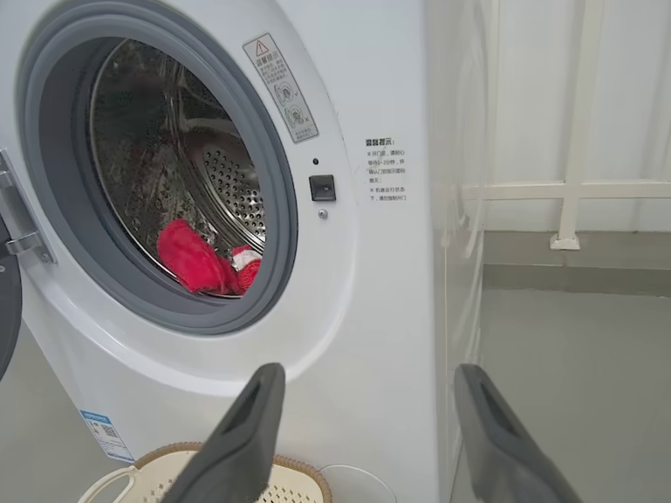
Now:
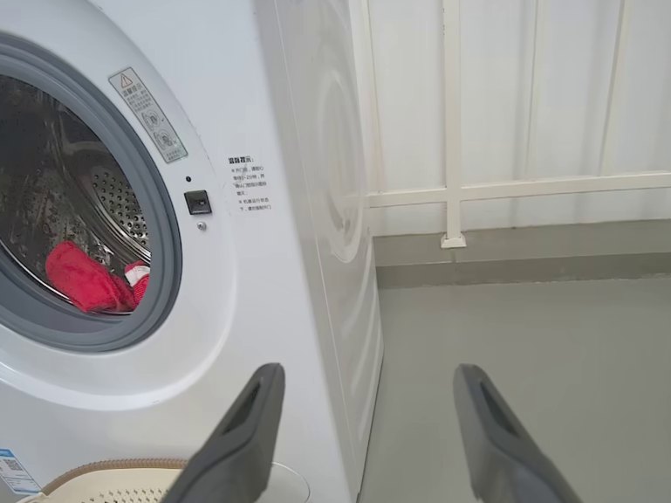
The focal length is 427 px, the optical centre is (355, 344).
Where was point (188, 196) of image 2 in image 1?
[313, 180]
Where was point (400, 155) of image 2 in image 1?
[514, 145]
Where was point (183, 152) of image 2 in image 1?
[314, 131]
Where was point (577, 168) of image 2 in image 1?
out of view
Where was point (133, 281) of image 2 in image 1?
[239, 265]
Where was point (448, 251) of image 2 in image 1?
[559, 252]
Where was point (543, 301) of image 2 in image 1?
[666, 319]
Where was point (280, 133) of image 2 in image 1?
[430, 111]
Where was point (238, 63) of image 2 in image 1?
[394, 27]
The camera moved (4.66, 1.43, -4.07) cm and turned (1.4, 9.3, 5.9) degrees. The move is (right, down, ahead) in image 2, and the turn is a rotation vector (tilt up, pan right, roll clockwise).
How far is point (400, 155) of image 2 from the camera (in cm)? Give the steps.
Match in image 1: (514, 145)
Lens distortion: small
Without the rotation = (514, 145) rotated by (-1.4, -9.3, -5.9) degrees = (419, 154)
Shift in x = 419 - 400 = 19 px
Pixels from centre = 419 - 355 = 64 px
Depth = (focal length * move right - pixels from centre * move ahead) / shift = (427 * 4.66 - 64 * (-4.07)) / 19 = (1989.82 - (-260.48)) / 19 = 2250.3 / 19 = 118.4 cm
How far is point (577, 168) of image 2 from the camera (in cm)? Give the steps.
Match in image 1: out of view, so can't triangulate
Depth ≈ 112.9 cm
